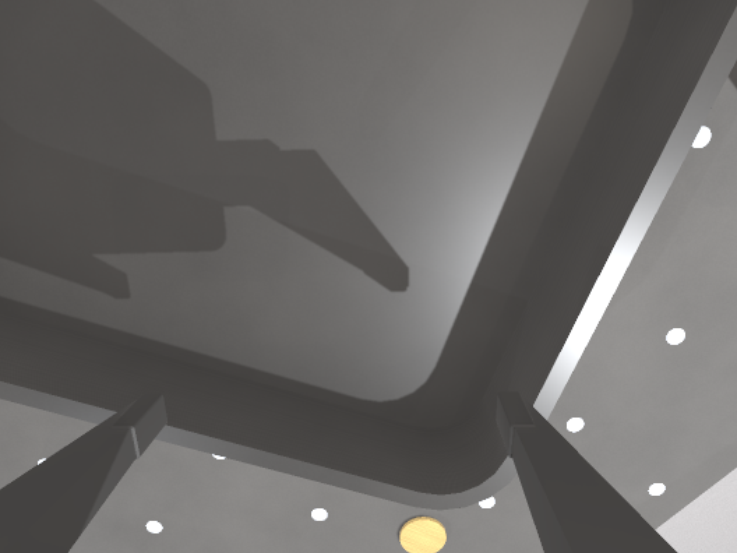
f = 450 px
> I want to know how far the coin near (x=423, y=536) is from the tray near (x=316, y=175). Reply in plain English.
Straight-line distance, the coin near (x=423, y=536) to the tray near (x=316, y=175): 17.0 cm.
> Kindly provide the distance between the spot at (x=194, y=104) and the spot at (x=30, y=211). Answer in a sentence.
The vector from the spot at (x=194, y=104) to the spot at (x=30, y=211) has a length of 7.2 cm.
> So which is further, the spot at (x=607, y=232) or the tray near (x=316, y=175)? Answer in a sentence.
Of the spot at (x=607, y=232) and the tray near (x=316, y=175), the camera is farther from the tray near (x=316, y=175).
